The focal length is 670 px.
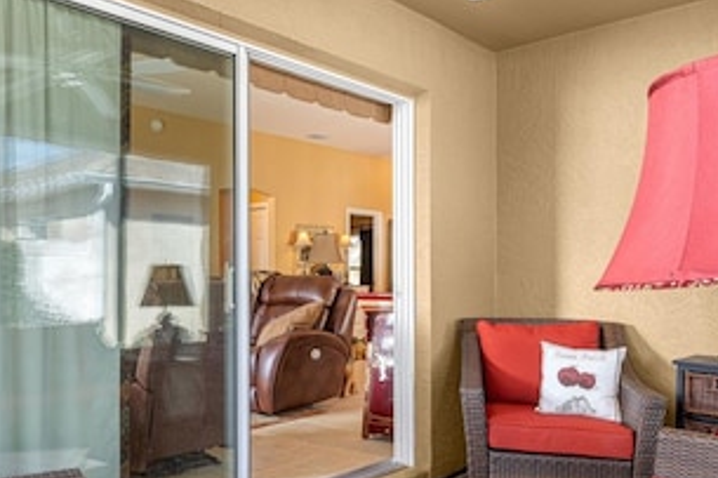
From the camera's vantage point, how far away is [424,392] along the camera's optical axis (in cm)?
364

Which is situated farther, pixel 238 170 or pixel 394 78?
pixel 394 78

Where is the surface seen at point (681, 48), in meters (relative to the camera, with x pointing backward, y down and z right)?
(-3.72, -1.00, 1.69)

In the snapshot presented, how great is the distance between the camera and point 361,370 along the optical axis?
6.89 m

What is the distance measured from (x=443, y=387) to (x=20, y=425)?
7.65 feet

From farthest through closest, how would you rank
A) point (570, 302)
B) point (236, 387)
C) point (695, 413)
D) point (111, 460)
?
point (570, 302) > point (695, 413) > point (236, 387) > point (111, 460)

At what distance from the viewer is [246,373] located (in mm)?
2778

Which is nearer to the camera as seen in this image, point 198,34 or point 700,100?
point 700,100

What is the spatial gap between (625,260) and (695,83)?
20 centimetres

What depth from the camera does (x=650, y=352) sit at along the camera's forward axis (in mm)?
3717

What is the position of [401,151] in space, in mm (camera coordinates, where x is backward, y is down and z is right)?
(-3796, -481, 224)

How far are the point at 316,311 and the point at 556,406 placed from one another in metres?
2.67

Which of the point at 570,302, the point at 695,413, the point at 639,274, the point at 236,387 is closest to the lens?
the point at 639,274

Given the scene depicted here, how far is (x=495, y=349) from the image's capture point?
348 centimetres

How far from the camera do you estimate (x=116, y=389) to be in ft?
7.50

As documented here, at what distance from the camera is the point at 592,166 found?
3958 millimetres

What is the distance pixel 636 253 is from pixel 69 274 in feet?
6.19

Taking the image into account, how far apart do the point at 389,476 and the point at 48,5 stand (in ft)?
8.74

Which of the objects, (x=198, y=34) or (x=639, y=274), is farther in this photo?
(x=198, y=34)

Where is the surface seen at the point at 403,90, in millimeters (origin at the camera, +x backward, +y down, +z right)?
(-3693, -797, 229)

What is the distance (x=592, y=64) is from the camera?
13.1 feet

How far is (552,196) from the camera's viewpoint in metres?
4.08

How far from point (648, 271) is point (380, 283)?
331 inches
